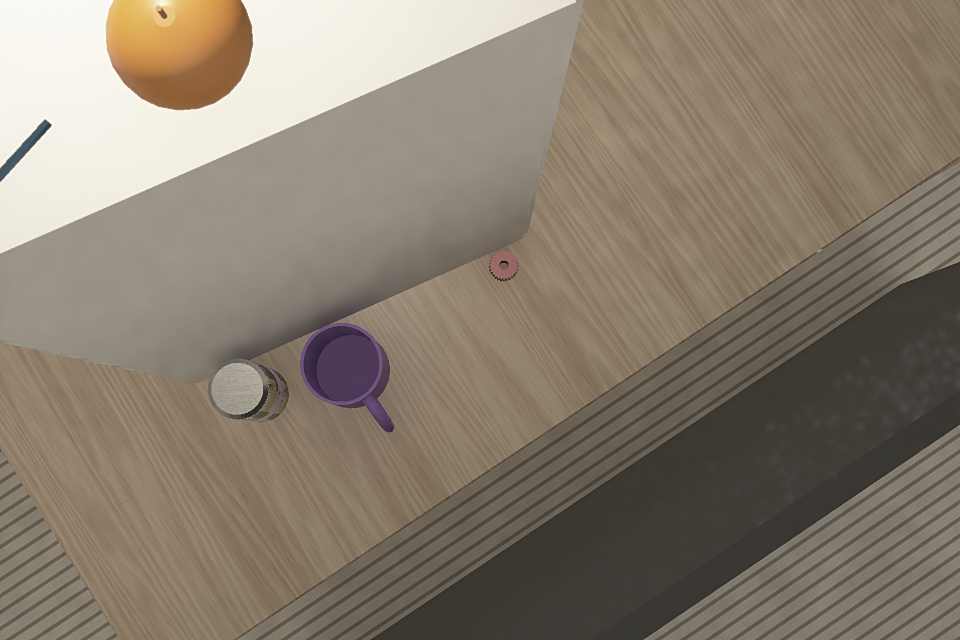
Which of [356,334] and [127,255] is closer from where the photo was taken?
[127,255]

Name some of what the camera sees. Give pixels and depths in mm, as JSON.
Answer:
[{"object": "mug", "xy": [347, 369], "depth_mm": 1283}]

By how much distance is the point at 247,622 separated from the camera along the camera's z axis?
1264 millimetres

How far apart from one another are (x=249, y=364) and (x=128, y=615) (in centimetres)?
29.9

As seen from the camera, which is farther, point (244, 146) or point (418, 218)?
point (418, 218)

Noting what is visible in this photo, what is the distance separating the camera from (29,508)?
2.046 meters

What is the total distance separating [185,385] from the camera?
50.58 inches

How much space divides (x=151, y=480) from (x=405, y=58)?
30.69 inches

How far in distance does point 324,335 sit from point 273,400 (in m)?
0.077

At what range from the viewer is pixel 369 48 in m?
0.603

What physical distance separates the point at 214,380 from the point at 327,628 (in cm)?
97.4

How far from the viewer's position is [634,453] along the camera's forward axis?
2.057 meters

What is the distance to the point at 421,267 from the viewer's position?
1.192 meters

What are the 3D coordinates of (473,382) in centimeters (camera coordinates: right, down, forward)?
(-0.6, 6.1, 128.6)

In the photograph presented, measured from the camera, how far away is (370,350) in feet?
4.214

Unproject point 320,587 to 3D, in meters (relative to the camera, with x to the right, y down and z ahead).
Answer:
(-0.245, 0.411, 2.036)

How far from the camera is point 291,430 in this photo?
1281 millimetres

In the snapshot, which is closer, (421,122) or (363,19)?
(363,19)
